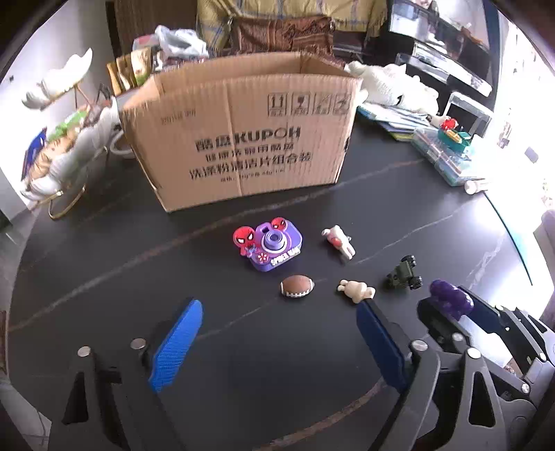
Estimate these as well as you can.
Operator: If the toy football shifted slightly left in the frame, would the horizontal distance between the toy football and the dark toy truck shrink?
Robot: No
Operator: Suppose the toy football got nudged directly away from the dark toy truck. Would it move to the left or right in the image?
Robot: Left
